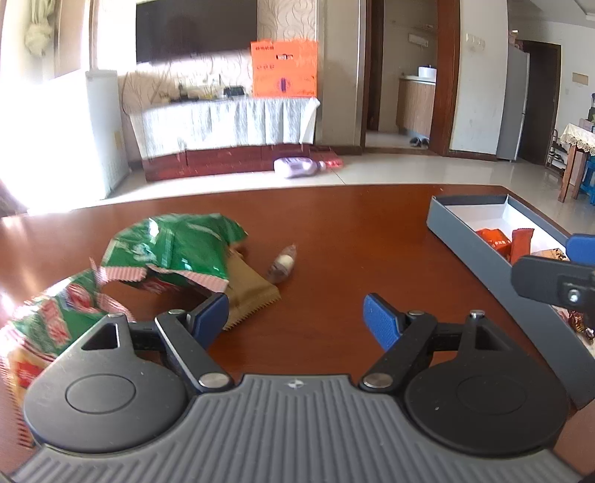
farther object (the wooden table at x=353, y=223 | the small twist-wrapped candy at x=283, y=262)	The wooden table
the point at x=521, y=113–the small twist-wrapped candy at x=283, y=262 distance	3.81 m
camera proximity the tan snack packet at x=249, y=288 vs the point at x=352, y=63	The tan snack packet at x=249, y=288
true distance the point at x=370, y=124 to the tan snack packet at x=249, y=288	3.69 m
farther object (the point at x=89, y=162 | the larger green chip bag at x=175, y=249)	The point at x=89, y=162
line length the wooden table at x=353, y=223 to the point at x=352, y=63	2.06 m
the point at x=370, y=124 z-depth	3.43 m
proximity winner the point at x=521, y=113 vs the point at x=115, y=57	The point at x=115, y=57
